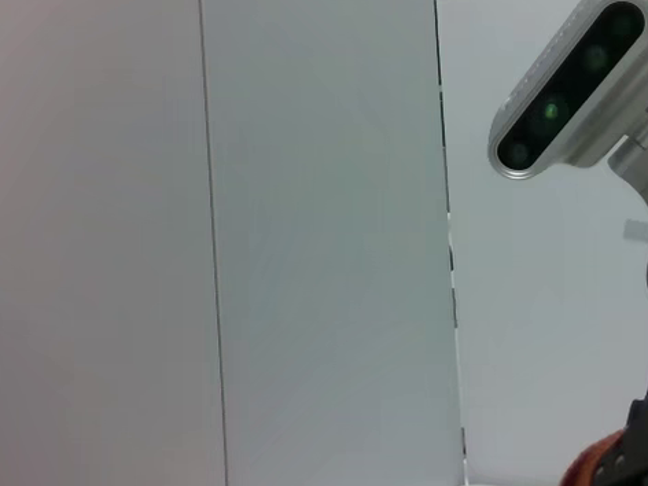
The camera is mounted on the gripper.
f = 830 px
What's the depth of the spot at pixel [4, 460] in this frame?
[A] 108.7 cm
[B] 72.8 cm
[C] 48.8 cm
C
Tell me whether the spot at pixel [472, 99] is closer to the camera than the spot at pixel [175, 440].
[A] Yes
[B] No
B
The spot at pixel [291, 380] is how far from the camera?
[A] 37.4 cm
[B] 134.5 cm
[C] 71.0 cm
C
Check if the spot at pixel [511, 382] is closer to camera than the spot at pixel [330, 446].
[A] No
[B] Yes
A
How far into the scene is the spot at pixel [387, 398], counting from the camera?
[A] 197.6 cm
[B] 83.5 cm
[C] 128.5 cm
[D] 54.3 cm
B
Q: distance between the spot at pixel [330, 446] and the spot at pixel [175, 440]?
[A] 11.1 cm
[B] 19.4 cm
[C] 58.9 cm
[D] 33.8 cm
B
